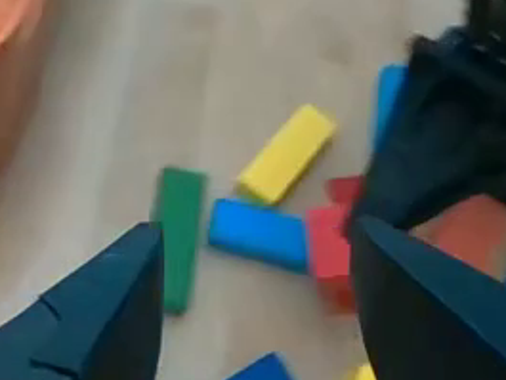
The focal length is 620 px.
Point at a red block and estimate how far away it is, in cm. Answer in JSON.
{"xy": [323, 218], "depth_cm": 32.4}
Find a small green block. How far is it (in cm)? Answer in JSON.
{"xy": [180, 184], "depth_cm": 32.1}
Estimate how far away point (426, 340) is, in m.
0.080
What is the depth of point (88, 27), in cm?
38.2
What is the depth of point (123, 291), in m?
0.077
